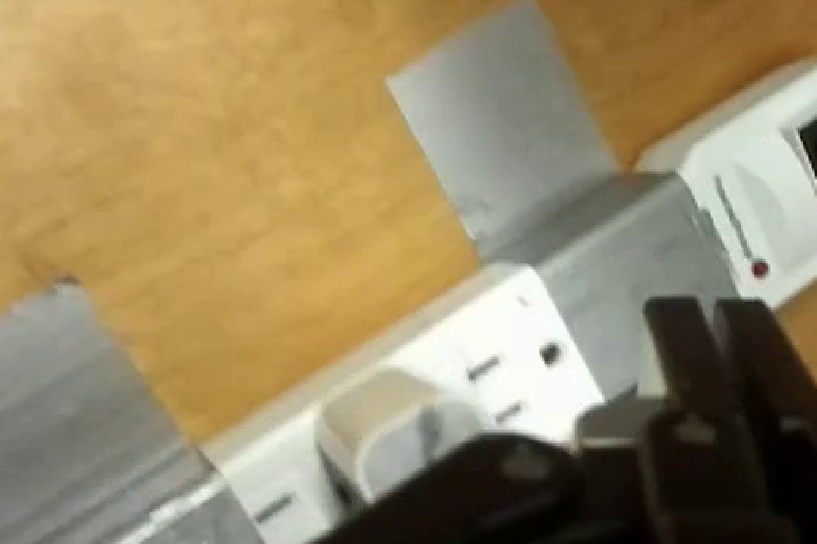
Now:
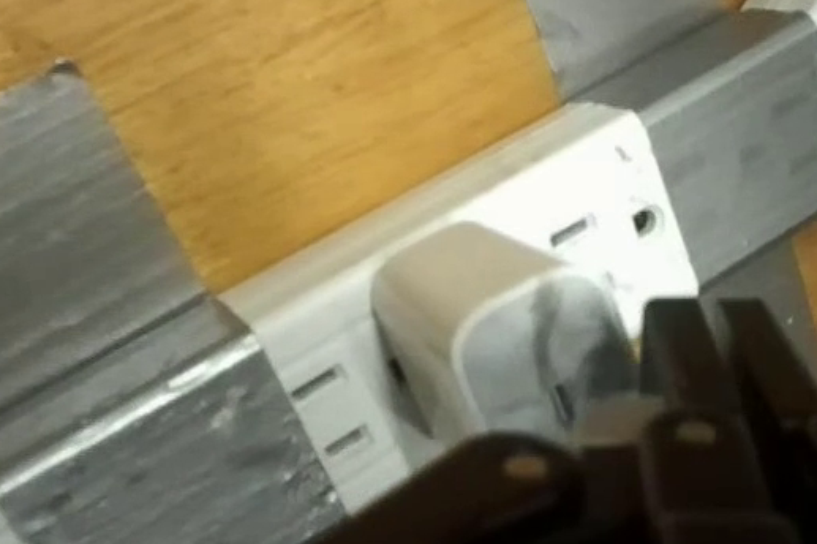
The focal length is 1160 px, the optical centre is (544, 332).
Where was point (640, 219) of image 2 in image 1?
[548, 352]
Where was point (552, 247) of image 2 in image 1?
[470, 383]
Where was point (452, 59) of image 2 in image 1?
[382, 239]
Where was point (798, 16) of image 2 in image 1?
[670, 174]
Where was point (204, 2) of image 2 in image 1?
[172, 217]
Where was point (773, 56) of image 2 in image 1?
[650, 208]
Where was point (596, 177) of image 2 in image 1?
[503, 322]
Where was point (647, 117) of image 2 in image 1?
[542, 269]
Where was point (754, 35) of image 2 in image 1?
[633, 194]
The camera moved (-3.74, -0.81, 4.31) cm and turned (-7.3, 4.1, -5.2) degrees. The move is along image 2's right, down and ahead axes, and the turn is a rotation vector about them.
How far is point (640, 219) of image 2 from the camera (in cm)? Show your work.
Match in image 1: (548, 352)
Lens distortion: small
Corrected for the turn = (548, 352) rotated by (7.3, -4.1, 5.2) degrees = (470, 200)
Shift in x = 470 - 640 = -170 px
Pixels from centre = 470 - 544 = -74 px
Depth = (focal length × move right - pixels from centre × move ahead) / shift = (1160 × (-3.74) - (-74) × 4.31) / (-170) = (-4338.4 - (-318.94)) / (-170) = -4019.46 / (-170) = 23.6 cm
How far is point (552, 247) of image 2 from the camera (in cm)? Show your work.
Match in image 1: (470, 383)
Lens distortion: small
Corrected for the turn = (470, 383) rotated by (7.3, -4.1, 5.2) degrees = (388, 224)
Shift in x = 388 - 552 = -164 px
Pixels from centre = 388 - 544 = -156 px
Depth = (focal length × move right - pixels from centre × move ahead) / shift = (1160 × (-3.74) - (-156) × 4.31) / (-164) = (-4338.4 - (-672.36)) / (-164) = -3666.04 / (-164) = 22.4 cm
